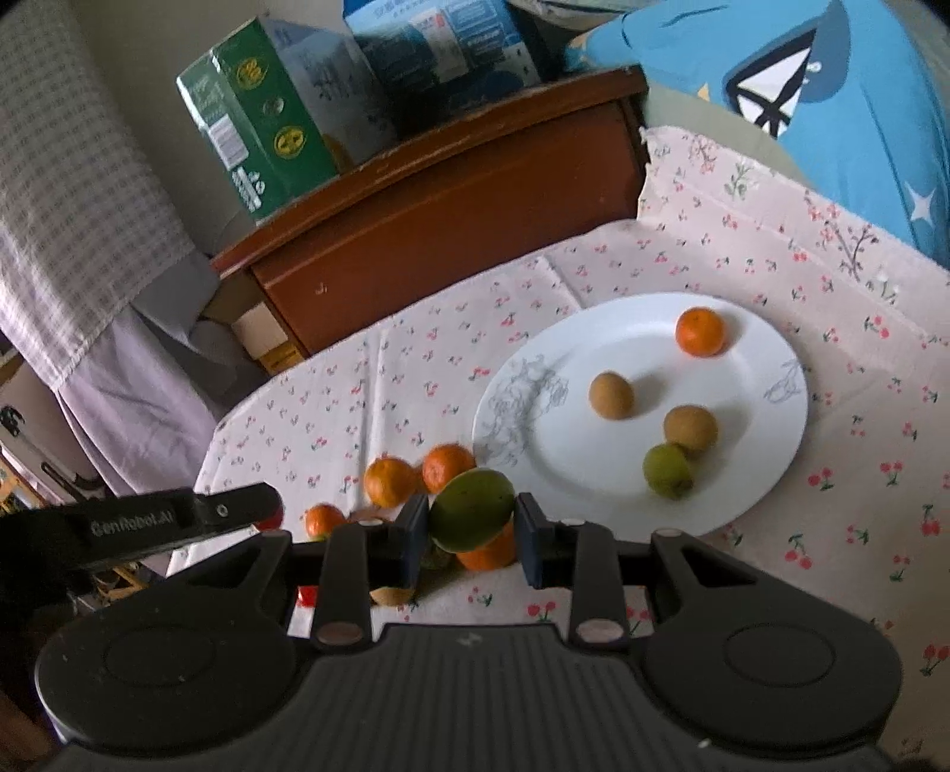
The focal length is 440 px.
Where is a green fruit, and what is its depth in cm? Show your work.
Pixel: (469, 513)
Edge pixels: (437, 545), (505, 477)
Span in pixels = sqrt((505 - 437)^2 + (545 - 477)^2) = 96 px
Real span: about 3.1 cm
Distance from the camera = focal length * real span / span in pixels = 440 * 3.1 / 96 = 14.2 cm
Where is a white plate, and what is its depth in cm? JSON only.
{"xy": [539, 432], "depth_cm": 27.4}
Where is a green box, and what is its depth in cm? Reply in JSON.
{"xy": [288, 103], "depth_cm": 32.6}
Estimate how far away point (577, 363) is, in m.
0.31
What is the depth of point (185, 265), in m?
0.62
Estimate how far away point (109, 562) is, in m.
0.10
